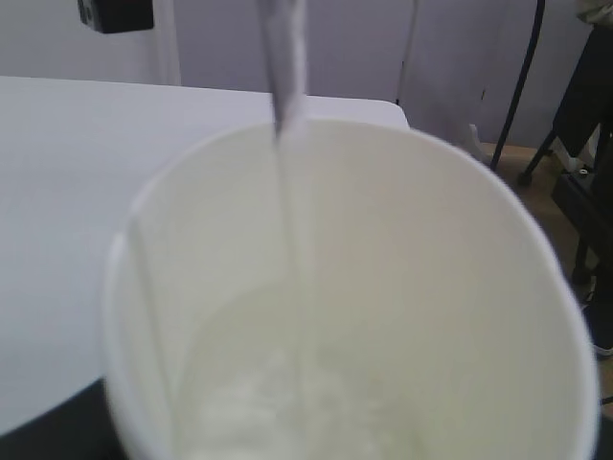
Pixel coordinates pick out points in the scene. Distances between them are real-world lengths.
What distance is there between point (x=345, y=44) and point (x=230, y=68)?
Just about 14.0in.
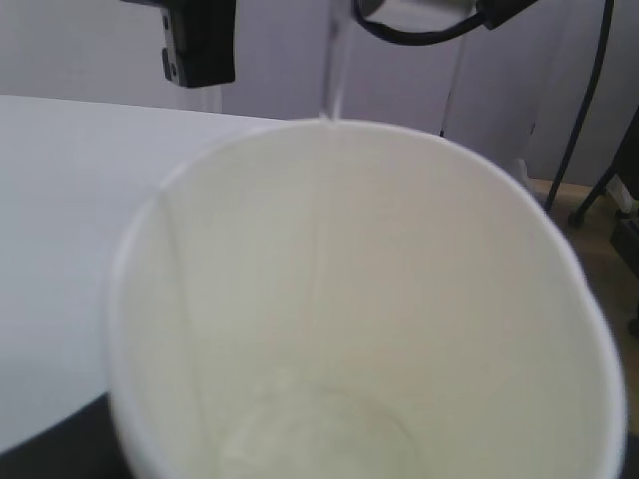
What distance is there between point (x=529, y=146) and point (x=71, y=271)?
Just about 70.8in.
